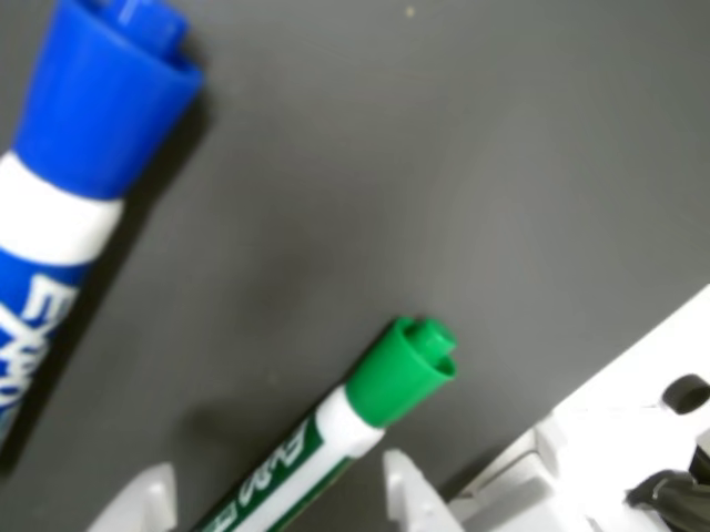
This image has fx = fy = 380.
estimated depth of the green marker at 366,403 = 0.099 meters
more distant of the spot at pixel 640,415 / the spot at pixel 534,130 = The spot at pixel 640,415
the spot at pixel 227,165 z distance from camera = 0.078 meters
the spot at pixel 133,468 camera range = 0.118 meters
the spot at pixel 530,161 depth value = 0.087 meters
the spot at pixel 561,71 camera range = 0.078 meters
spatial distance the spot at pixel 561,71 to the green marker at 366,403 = 0.087 meters
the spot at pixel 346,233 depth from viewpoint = 0.090 meters
